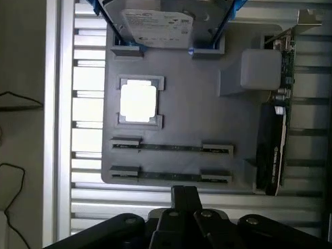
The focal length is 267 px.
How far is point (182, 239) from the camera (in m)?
0.087
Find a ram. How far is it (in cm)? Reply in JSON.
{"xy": [171, 174], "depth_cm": 33.2}
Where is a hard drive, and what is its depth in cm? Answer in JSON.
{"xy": [161, 17], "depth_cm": 21.9}
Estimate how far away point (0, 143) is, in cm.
122.9
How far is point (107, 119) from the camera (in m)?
0.334
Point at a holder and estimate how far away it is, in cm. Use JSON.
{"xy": [184, 119], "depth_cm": 32.9}
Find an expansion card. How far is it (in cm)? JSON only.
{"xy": [272, 145], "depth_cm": 25.6}
